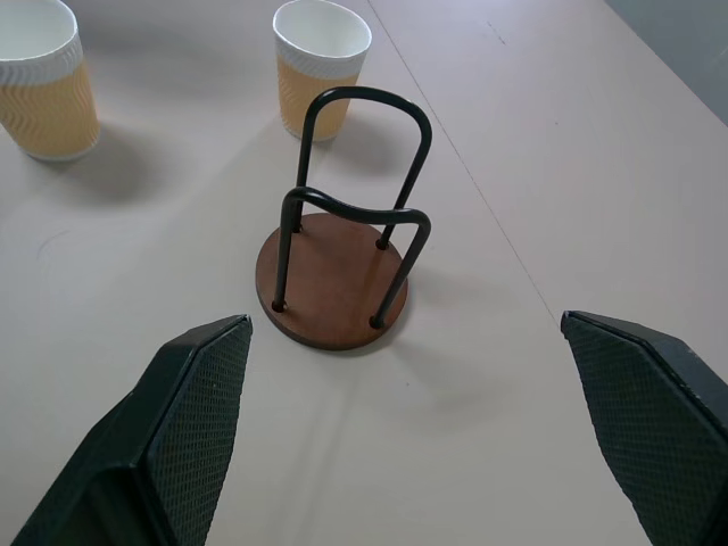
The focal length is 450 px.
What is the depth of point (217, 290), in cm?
29.3
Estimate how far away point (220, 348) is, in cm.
8.4
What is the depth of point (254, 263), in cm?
30.9
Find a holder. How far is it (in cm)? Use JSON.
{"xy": [336, 280], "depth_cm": 30.9}
